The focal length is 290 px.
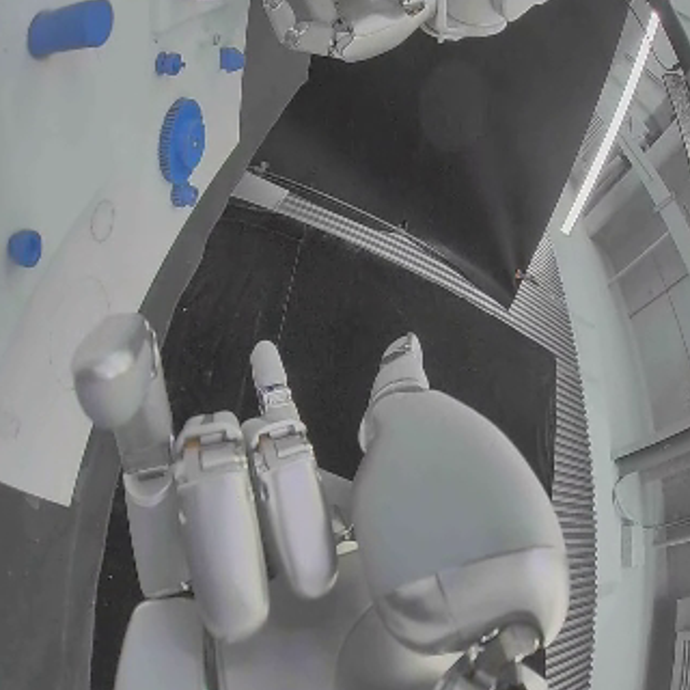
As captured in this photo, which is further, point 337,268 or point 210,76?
point 337,268

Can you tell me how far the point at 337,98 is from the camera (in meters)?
0.874

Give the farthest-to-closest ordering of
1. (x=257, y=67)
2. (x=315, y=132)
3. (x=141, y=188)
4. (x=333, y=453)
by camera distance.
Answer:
(x=315, y=132) → (x=333, y=453) → (x=257, y=67) → (x=141, y=188)

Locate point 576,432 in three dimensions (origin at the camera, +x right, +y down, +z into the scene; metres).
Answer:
(1.049, 0.296, 1.033)

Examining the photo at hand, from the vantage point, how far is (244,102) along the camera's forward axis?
0.345 m

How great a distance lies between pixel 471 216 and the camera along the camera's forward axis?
3.410 ft

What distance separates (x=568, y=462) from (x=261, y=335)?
4.071 feet

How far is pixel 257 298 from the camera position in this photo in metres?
0.828

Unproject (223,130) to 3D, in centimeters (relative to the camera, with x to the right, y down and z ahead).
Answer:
(-15.0, -21.2, 30.9)

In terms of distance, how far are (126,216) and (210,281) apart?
653 millimetres

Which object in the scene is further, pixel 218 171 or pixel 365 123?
pixel 365 123

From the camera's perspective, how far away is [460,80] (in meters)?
0.799

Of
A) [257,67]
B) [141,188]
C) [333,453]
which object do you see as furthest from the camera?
[333,453]

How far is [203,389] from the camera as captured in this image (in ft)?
2.358

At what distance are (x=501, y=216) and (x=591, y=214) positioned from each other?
2336mm

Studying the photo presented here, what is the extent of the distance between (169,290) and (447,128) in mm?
987

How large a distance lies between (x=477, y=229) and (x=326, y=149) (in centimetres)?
62.7

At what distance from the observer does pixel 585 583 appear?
30.41 inches

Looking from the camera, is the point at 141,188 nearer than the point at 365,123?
Yes

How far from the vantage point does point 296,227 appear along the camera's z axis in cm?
92.6

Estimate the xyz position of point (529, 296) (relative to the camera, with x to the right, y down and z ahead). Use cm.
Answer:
(90.8, -21.1, 126.4)

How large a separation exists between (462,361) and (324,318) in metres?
0.488

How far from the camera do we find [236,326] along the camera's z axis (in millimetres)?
789
